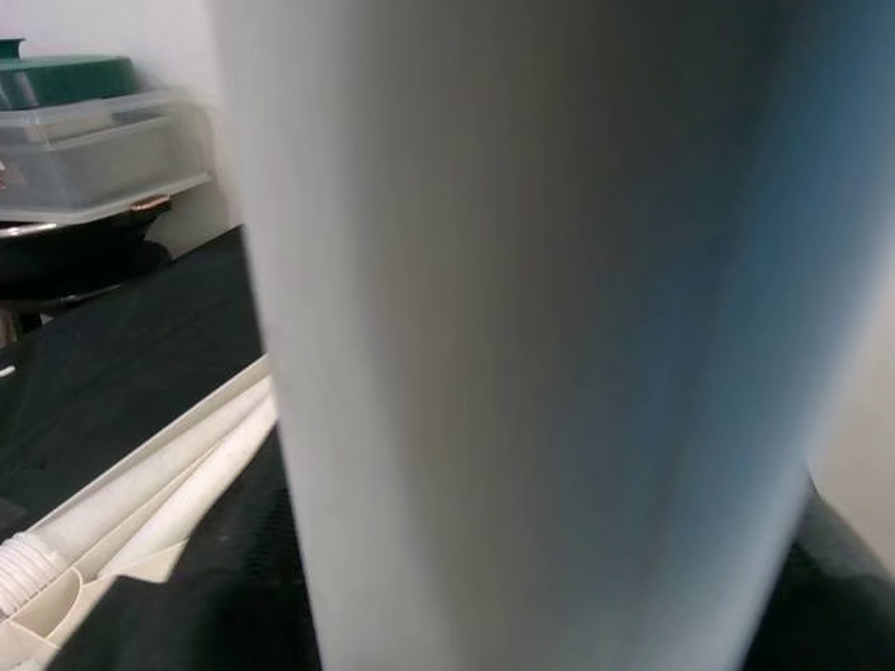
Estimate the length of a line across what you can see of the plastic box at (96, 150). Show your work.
True size ≈ 13.0 cm
Edges: (90, 101), (106, 216)
Apparent size = √((106 − 90)² + (216 − 101)²) = 116 px
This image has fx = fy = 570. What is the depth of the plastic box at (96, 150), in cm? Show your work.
Depth = focal length × true size / apparent size = 570 × 13.0 / 116 = 63.9 cm
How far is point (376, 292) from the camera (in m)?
0.058
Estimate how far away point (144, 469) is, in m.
0.437
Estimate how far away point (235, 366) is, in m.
0.571
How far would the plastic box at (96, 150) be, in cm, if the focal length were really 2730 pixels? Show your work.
Depth = focal length × true size / apparent size = 2730 × 13.0 / 116 = 305.9 cm
